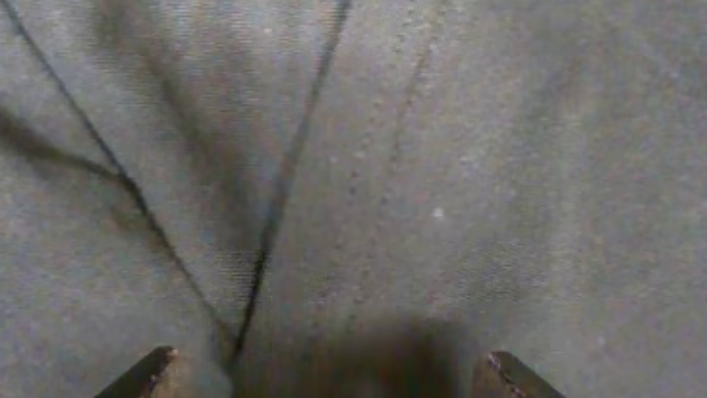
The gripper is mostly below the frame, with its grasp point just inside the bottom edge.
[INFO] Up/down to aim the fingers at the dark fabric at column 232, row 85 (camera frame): up
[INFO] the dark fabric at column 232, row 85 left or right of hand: left
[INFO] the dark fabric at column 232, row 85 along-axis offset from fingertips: 4.7 cm
